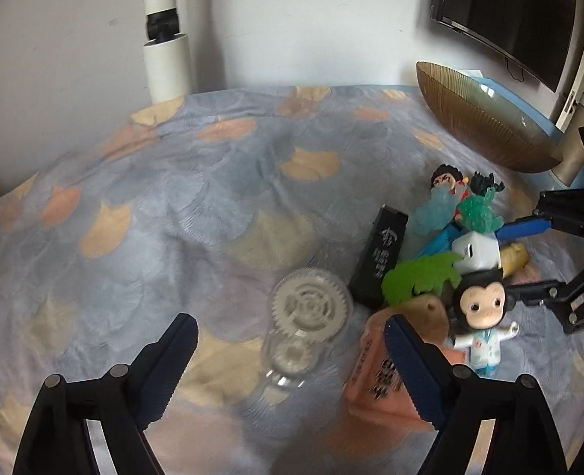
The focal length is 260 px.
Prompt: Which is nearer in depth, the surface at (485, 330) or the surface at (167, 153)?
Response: The surface at (485, 330).

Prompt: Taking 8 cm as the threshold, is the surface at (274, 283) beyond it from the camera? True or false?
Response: True.

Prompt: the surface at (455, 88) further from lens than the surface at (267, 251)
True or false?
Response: True.

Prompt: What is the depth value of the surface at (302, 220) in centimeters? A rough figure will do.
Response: About 19 cm.

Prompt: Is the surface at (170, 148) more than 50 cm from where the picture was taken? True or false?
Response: False.

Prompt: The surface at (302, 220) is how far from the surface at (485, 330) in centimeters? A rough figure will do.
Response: About 15 cm.

